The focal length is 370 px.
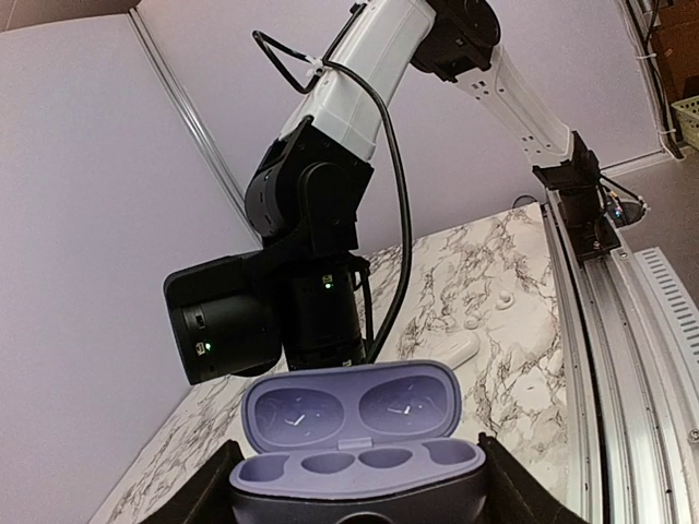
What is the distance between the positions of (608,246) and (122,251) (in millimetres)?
873

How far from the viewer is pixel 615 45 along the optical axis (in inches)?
19.27

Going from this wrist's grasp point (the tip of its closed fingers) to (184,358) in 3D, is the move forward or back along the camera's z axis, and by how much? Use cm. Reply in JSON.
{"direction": "forward", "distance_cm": 9.7}

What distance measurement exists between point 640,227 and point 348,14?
2.192ft

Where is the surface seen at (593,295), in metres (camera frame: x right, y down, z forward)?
(0.284, 0.031, 0.379)

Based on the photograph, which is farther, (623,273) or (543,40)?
(543,40)

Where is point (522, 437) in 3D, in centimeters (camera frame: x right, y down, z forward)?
(14.9, 15.1, 28.5)

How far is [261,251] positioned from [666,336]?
0.372 meters

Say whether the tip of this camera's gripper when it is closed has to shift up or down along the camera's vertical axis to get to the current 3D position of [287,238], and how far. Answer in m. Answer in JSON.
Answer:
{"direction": "up", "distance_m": 0.071}

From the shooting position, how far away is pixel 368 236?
2.976 ft

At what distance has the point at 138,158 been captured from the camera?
0.742 m

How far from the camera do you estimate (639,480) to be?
7.35 inches

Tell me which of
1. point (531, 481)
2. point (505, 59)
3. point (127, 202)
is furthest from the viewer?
point (127, 202)

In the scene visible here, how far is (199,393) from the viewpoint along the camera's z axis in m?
0.681

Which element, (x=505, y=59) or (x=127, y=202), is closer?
(x=505, y=59)

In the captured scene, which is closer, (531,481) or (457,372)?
(531,481)

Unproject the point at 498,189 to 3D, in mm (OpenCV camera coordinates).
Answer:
(304, -172, 738)

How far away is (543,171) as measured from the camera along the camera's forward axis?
0.447 m

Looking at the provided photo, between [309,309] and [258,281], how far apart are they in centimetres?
3.7

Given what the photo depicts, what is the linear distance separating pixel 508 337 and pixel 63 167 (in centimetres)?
85.3

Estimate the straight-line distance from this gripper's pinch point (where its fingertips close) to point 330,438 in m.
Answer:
0.012

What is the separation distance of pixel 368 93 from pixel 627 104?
0.637 metres

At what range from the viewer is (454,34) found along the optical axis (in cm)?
28.7

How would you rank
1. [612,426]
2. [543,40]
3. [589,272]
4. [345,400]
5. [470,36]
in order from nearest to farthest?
[345,400], [612,426], [470,36], [589,272], [543,40]

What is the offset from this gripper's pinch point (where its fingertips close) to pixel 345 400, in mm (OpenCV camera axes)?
(-4, -15, 11)

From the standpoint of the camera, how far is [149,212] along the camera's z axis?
74.5 cm

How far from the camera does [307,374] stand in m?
0.103
